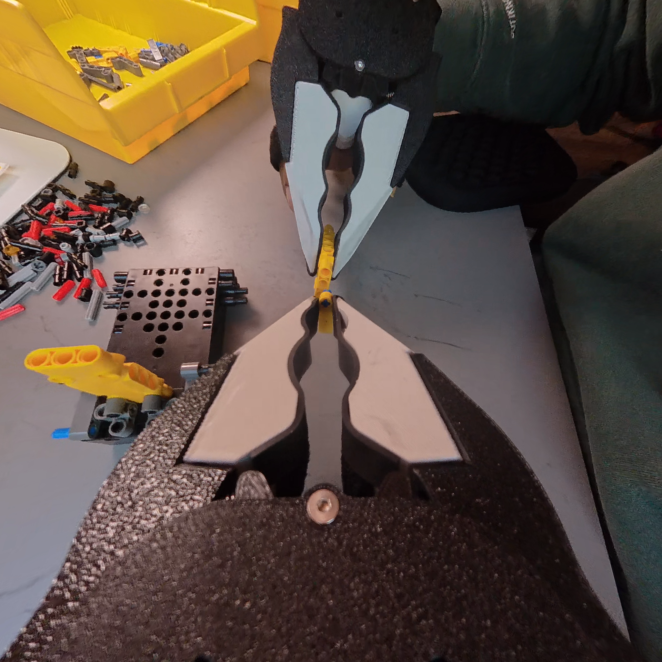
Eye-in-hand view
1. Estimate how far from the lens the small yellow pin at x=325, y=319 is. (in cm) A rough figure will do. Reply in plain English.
It's about 15 centimeters away.
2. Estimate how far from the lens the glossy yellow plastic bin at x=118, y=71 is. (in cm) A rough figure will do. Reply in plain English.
It's about 31 centimeters away.
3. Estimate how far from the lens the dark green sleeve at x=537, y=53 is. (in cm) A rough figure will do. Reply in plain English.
It's about 23 centimeters away.
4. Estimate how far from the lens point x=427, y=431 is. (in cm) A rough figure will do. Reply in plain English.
It's about 7 centimeters away.
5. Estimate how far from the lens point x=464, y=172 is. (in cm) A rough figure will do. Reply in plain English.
It's about 26 centimeters away.
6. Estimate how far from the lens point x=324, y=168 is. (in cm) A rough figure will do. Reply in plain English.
It's about 16 centimeters away.
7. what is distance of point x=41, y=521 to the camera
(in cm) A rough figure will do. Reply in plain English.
It's about 14 centimeters away.
